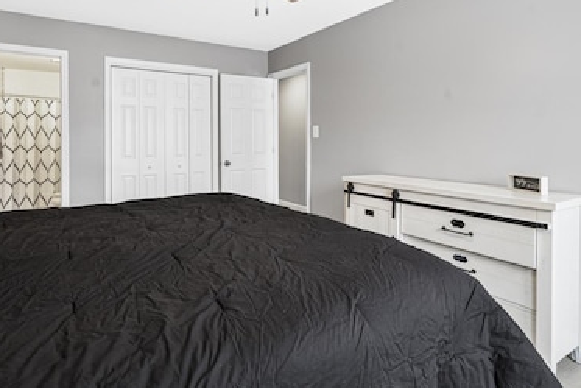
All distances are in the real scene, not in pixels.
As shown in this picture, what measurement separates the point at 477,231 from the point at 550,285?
15.6 inches

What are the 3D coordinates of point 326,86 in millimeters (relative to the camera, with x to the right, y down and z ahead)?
(367, -1189, 3865)

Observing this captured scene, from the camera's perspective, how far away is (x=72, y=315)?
0.87m

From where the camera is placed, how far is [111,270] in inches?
44.8

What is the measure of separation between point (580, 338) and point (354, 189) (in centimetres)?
153

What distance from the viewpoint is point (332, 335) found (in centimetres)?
97

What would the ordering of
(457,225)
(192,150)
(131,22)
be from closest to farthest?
(457,225), (131,22), (192,150)

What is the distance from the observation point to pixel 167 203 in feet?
7.07

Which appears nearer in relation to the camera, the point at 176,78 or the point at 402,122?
the point at 402,122

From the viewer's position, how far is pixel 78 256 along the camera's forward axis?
1.24 metres

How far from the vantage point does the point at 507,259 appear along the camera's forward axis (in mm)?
2138

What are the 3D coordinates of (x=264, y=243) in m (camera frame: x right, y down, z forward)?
(-0.11, 0.18, 1.42)

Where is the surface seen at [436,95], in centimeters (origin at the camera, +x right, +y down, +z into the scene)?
(112, -79, 286)

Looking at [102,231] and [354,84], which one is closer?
[102,231]

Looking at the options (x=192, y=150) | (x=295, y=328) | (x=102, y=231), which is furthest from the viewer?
(x=192, y=150)

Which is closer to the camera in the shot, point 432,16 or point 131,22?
point 432,16

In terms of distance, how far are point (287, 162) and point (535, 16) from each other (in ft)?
11.9

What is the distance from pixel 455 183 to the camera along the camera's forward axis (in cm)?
277

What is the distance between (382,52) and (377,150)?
891 millimetres

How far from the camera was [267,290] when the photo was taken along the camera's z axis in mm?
1055

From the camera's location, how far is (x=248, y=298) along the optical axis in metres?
1.01

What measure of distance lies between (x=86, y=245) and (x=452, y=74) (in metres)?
2.65

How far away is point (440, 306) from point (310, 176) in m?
3.12
